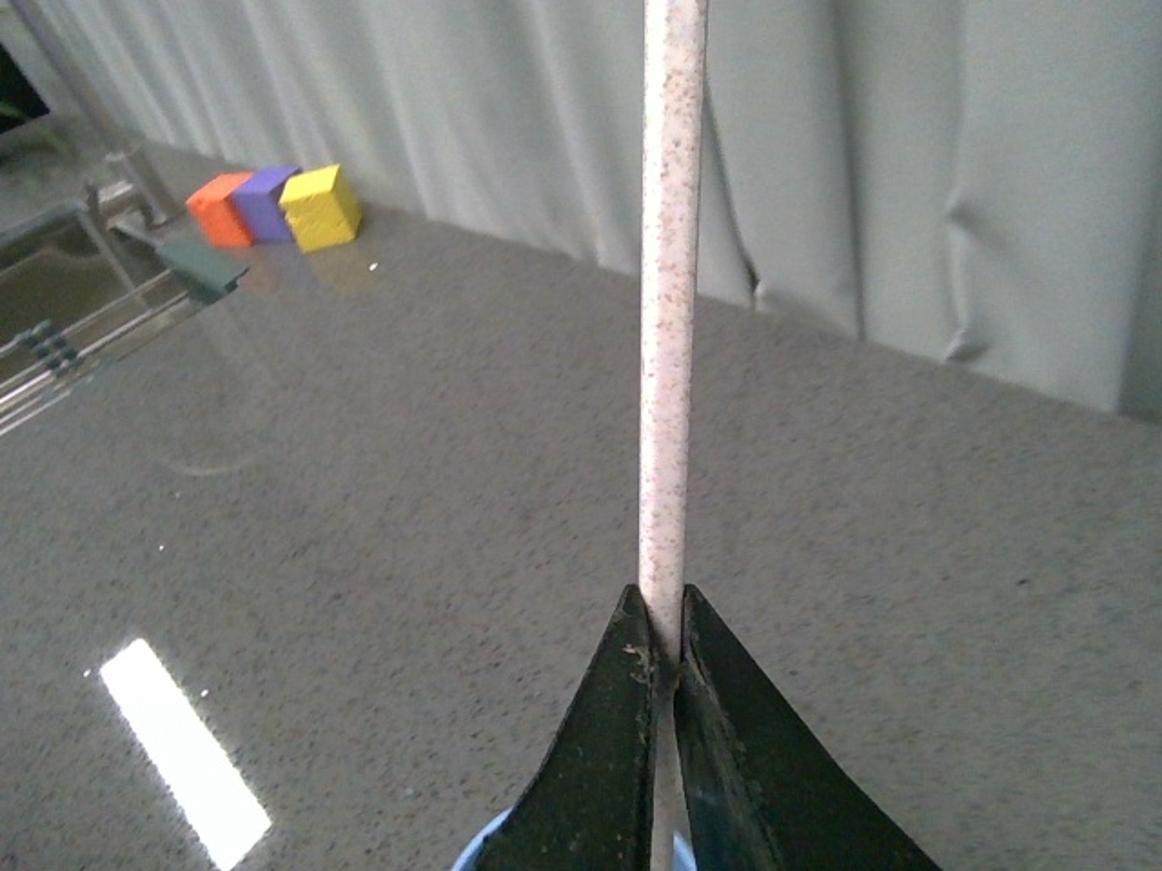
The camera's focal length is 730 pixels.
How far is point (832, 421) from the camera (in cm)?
44.1
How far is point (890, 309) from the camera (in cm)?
47.7
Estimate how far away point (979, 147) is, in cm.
35.8
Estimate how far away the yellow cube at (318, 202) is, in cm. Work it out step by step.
Physical span ≈ 8.1 cm
Edges: (305, 173), (337, 244)
Span in pixels = √((337 − 305)² + (244 − 173)²) = 78 px
Distance = focal length × physical span ÷ span in pixels = 730 × 8.1 ÷ 78 = 75.8 cm
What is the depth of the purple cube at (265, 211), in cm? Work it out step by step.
Physical span ≈ 7.7 cm
Edges: (265, 169), (265, 240)
Span in pixels = 240 − 169 = 71 px
Distance = focal length × physical span ÷ span in pixels = 730 × 7.7 ÷ 71 = 79.2 cm
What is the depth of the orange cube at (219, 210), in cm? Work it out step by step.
Physical span ≈ 7.8 cm
Edges: (219, 177), (221, 246)
Span in pixels = √((221 − 219)² + (246 − 177)²) = 69 px
Distance = focal length × physical span ÷ span in pixels = 730 × 7.8 ÷ 69 = 82.5 cm
